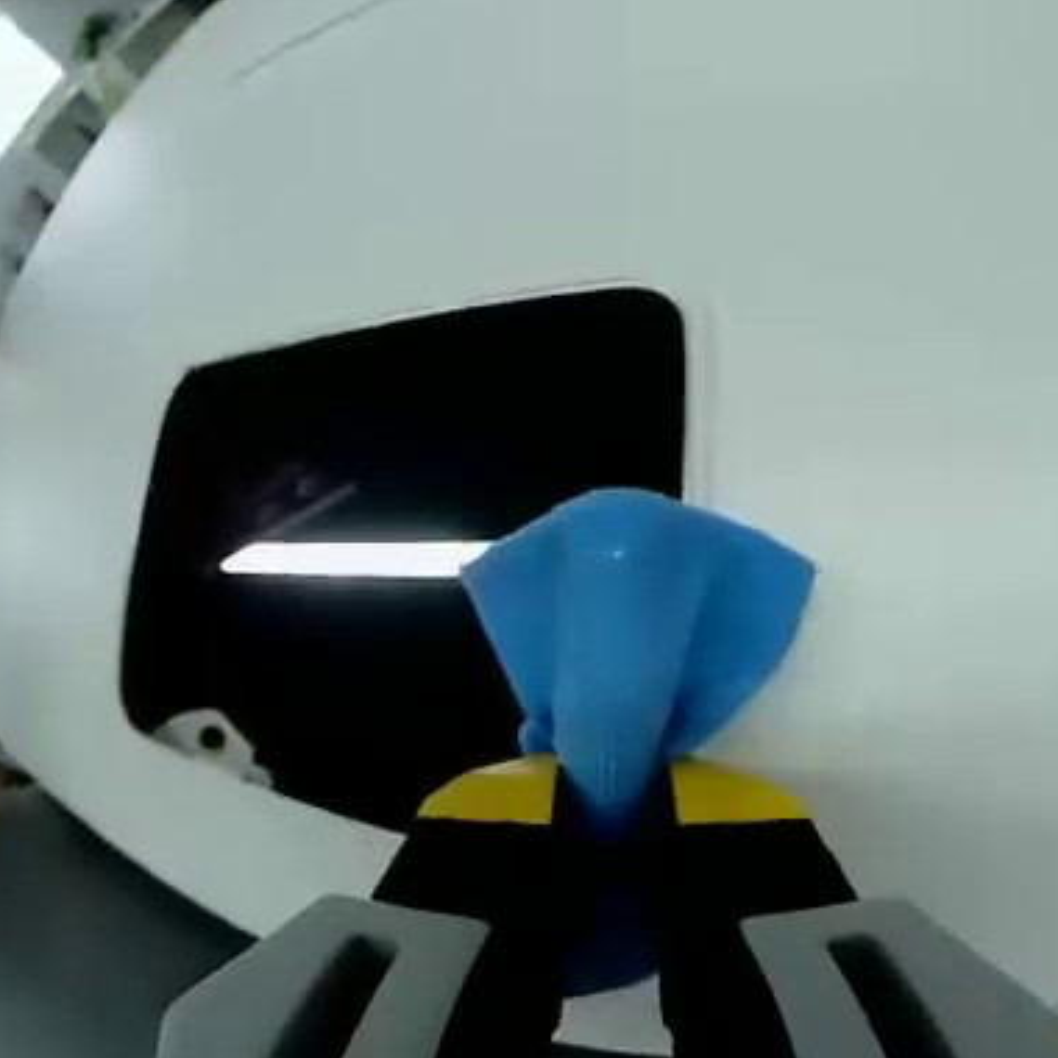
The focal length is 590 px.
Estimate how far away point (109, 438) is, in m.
0.242
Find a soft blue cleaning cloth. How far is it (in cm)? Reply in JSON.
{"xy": [636, 611], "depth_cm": 10.1}
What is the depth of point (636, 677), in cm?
9.8
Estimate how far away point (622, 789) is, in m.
0.093
